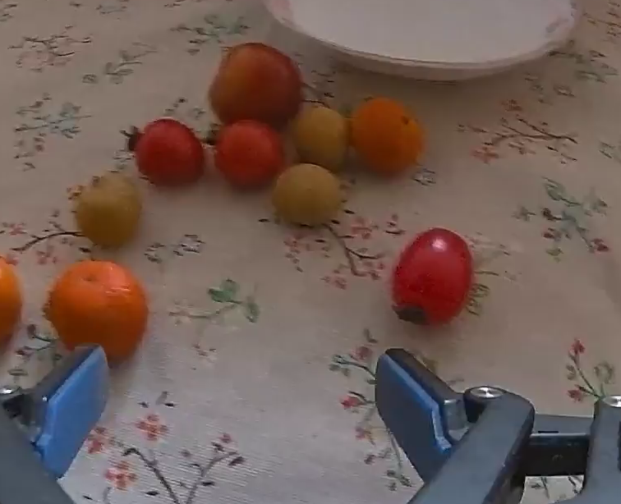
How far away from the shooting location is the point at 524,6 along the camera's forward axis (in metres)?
0.327

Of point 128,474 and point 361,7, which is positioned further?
point 361,7

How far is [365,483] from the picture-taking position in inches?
7.46

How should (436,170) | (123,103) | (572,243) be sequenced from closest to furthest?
(572,243) < (436,170) < (123,103)

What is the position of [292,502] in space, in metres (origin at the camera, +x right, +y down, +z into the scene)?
(-0.004, 0.081, 0.186)

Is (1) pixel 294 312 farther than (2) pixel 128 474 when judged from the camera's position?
Yes

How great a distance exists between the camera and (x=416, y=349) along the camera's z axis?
0.717ft

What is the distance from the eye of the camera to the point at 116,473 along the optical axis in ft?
0.625

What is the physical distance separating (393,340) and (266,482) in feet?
0.225

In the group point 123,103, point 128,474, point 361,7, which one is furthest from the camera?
point 361,7

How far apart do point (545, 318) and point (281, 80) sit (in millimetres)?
151

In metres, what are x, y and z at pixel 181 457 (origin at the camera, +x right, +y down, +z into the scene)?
(-0.042, 0.070, 0.195)

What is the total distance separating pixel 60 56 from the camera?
1.078ft

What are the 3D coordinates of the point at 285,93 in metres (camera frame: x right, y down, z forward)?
(-0.011, -0.071, 0.268)

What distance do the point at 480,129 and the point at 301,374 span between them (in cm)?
14.8

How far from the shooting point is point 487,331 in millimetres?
222

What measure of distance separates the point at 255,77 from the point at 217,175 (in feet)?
0.154

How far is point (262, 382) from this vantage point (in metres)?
0.212

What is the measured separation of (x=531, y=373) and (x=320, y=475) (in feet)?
0.274

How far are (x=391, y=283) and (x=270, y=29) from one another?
0.191 meters

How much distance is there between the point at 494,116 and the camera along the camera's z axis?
28.9 centimetres

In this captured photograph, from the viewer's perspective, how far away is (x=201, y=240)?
250mm

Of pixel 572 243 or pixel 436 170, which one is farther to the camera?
pixel 436 170
